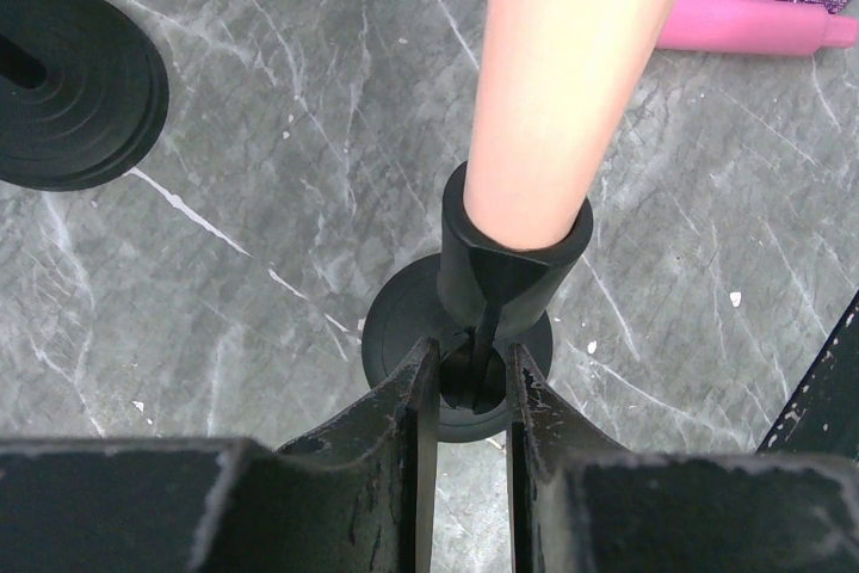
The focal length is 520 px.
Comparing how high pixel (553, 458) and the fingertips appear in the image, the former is lower.
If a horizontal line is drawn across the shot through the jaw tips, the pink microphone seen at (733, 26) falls above it.
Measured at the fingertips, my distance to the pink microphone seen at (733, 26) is 11.9 inches.
